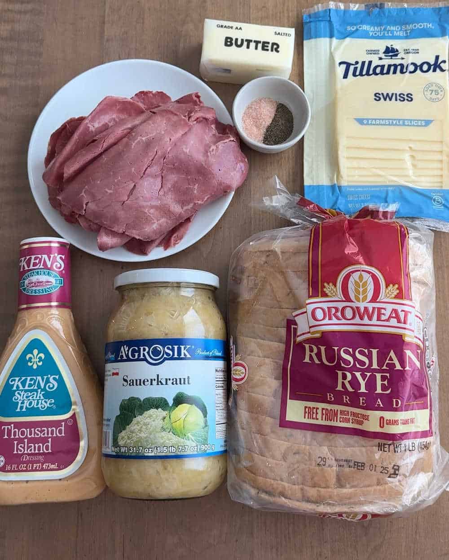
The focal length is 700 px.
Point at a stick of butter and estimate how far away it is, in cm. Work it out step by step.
Location: (245, 51)
Endpoints: (202, 52), (293, 50)
Size in pixels = sqrt((293 - 202)^2 + (52 - 50)^2) = 91 px
Real size: about 8.2 cm
Depth = focal length * real size / size in pixels = 700 * 8.2 / 91 = 63.1 cm
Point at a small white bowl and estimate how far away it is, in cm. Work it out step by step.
Location: (279, 96)
Endpoints: (236, 95), (309, 123)
Size in pixels = sqrt((309 - 236)^2 + (123 - 95)^2) = 78 px
Real size: about 7.0 cm
Depth = focal length * real size / size in pixels = 700 * 7.0 / 78 = 62.8 cm
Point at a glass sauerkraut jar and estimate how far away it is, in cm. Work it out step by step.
Location: (165, 386)
Endpoints: (162, 498), (169, 268)
Size in pixels = sqrt((169 - 162)^2 + (498 - 268)^2) = 230 px
Real size: about 17.8 cm
Depth = focal length * real size / size in pixels = 700 * 17.8 / 230 = 54.2 cm
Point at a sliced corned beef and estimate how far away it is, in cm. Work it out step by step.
Location: (143, 168)
Endpoints: (48, 189), (238, 146)
Size in pixels = sqrt((238 - 48)^2 + (189 - 146)^2) = 195 px
Real size: about 16.6 cm
Depth = focal length * real size / size in pixels = 700 * 16.6 / 195 = 59.6 cm
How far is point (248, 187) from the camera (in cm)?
64.2
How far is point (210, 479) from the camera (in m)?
0.546
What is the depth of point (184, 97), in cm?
61.7
